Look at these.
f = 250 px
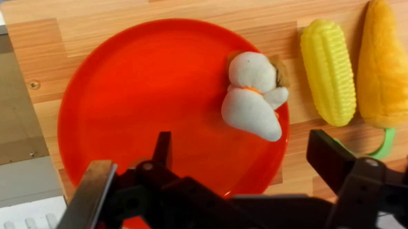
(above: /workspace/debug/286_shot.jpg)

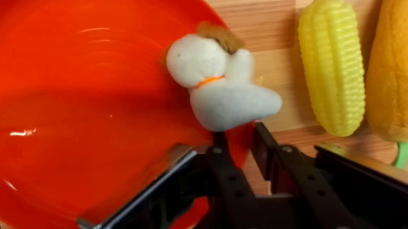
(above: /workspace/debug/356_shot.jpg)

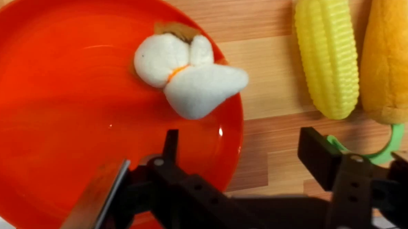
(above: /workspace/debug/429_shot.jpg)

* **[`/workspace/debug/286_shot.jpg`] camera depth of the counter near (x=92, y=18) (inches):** 7.7
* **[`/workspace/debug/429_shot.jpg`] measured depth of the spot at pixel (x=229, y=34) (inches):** 7.1
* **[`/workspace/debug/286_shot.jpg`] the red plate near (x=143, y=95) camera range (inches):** 8.3
